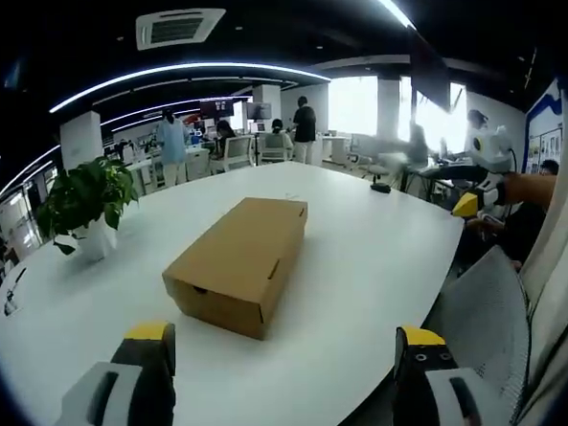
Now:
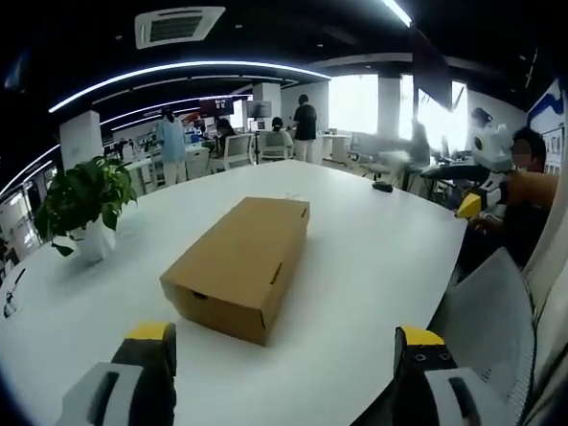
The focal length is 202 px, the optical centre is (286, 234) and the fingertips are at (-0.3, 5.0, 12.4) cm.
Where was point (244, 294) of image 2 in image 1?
[243, 289]
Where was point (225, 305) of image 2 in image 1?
[224, 299]
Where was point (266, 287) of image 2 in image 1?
[264, 282]
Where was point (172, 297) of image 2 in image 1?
[173, 291]
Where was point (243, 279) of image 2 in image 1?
[243, 274]
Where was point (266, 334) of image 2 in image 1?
[264, 329]
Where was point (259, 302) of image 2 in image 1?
[257, 295]
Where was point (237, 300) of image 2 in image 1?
[236, 294]
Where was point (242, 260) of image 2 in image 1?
[242, 257]
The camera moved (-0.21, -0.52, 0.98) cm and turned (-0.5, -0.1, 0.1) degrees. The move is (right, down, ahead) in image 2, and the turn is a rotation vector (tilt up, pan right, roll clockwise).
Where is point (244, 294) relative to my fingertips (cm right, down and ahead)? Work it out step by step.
Match in image 1: (243, 289)
Lens distortion: small
With the camera's turn undone = (243, 289) rotated by (0.5, 0.1, -0.1) degrees = (244, 287)
Shift in y = 287 - 294 = -7 px, too small to triangulate
Estimated depth: about 21.8 cm
Right of the camera: about -4.7 cm
Down from the camera: about 6.8 cm
From the fingertips = (right, down, depth) - fingertips = (-4.7, 6.8, 21.8) - (-0.3, 5.0, 12.4) = (-4.4, 1.8, 9.4) cm
Between the fingers? no
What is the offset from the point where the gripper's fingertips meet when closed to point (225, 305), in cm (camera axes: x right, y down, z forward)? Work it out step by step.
Match in image 1: (224, 299)
Lens distortion: small
With the camera's turn undone = (224, 299) rotated by (0.5, 0.1, -0.1) degrees = (225, 297)
Shift in y = 297 - 305 = -8 px, too small to triangulate
Estimated depth: about 21.6 cm
Right of the camera: about -7.0 cm
Down from the camera: about 8.2 cm
From the fingertips = (right, down, depth) - fingertips = (-7.0, 8.2, 21.6) - (-0.3, 5.0, 12.4) = (-6.7, 3.2, 9.2) cm
Between the fingers? no
